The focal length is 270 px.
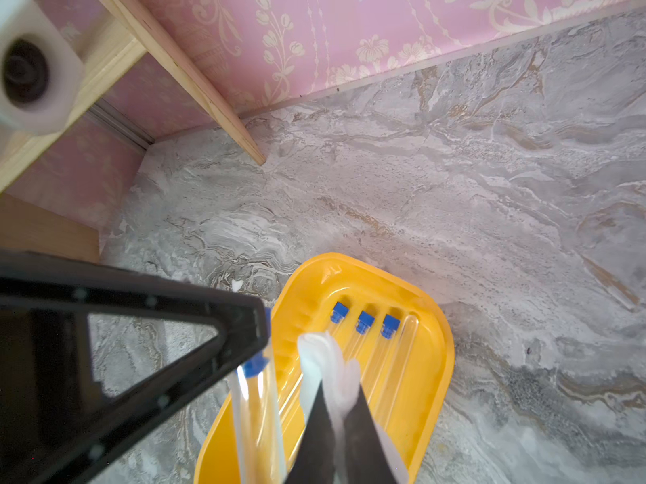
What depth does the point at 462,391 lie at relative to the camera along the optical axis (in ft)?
0.777

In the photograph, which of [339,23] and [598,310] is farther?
[339,23]

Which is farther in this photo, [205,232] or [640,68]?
[205,232]

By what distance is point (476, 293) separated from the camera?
0.259 m

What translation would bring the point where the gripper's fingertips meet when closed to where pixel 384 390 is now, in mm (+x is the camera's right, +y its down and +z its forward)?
(55, 82, 162)

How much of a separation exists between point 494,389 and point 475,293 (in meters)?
0.077

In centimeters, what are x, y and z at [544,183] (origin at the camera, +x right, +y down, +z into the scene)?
(22.8, -5.6, 26.7)

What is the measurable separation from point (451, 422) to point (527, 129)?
29.7cm

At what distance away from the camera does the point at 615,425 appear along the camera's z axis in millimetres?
190

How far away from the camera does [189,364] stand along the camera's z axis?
0.081m

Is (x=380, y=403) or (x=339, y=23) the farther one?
(x=339, y=23)

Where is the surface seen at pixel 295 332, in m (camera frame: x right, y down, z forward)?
(-0.029, 0.093, 0.302)

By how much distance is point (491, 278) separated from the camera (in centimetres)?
25.8

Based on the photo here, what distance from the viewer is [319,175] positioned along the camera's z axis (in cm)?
40.4

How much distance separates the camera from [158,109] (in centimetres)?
61.3

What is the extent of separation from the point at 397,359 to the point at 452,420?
0.062 metres

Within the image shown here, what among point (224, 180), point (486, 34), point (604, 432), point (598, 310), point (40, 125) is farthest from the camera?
point (224, 180)

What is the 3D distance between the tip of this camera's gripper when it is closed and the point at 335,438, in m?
0.027

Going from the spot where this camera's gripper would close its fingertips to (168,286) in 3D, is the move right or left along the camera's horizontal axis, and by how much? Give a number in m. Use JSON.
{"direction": "left", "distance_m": 0.049}

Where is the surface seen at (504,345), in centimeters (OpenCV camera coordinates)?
(16.2, 8.6, 23.5)

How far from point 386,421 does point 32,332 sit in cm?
25.5

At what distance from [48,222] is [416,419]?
26.98 inches

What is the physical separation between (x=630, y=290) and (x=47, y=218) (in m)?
0.833

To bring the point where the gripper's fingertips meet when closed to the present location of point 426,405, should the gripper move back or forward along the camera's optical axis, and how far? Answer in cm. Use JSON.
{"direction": "forward", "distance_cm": 14.0}

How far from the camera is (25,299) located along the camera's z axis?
0.064m

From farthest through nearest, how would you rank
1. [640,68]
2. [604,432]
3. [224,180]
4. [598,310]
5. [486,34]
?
[224,180]
[486,34]
[640,68]
[598,310]
[604,432]

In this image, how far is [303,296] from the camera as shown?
0.969 feet
